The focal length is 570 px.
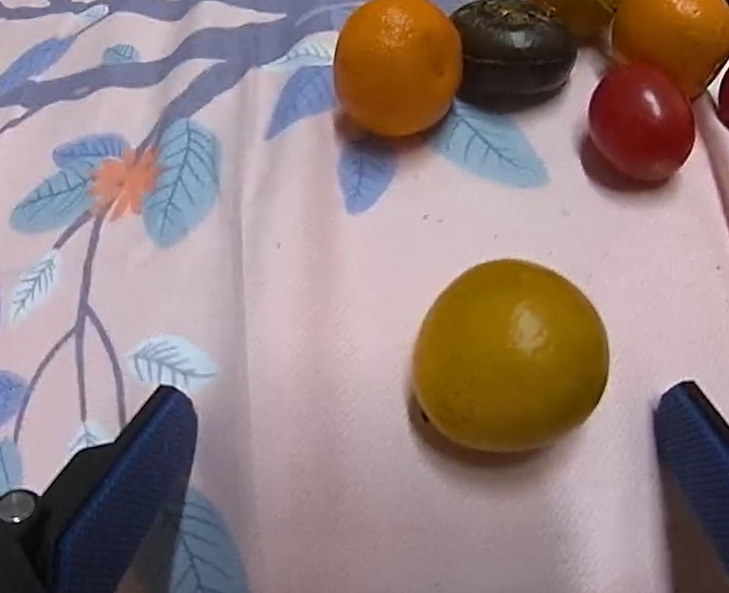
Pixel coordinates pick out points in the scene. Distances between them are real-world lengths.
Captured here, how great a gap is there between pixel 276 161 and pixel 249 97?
0.097 ft

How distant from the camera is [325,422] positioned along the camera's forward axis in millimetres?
118

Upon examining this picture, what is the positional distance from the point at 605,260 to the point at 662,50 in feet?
0.21

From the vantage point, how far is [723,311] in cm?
11.7

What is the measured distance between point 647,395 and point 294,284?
0.280 ft

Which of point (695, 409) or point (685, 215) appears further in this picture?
point (685, 215)

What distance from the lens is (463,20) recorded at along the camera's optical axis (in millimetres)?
148

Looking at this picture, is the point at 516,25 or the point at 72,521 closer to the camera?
the point at 72,521

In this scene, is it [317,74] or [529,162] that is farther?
[317,74]

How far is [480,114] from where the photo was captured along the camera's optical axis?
0.509 ft

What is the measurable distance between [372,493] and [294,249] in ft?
0.20

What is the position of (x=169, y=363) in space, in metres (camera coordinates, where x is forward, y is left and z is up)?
(0.129, 0.047, -0.017)

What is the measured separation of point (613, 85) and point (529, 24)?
33 mm

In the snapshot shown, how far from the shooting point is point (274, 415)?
12.0 centimetres

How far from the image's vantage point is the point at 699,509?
0.09 m

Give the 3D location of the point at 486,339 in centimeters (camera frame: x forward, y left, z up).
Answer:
(9.2, -2.0, -0.7)

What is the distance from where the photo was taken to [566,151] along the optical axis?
0.14 metres

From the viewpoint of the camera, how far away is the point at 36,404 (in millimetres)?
127

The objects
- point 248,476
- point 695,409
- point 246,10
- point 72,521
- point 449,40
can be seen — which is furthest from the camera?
point 246,10

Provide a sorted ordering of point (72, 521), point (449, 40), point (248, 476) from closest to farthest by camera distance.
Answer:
point (72, 521) < point (248, 476) < point (449, 40)

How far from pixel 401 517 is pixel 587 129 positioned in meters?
0.12

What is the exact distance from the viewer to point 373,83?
132 mm

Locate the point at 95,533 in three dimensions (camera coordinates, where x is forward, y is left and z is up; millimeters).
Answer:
(75, 42, -38)
